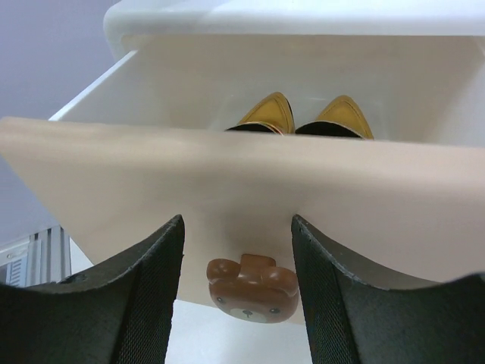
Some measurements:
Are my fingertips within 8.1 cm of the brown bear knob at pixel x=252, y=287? Yep
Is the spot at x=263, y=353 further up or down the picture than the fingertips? Down
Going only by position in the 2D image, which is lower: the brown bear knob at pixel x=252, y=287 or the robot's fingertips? The brown bear knob at pixel x=252, y=287
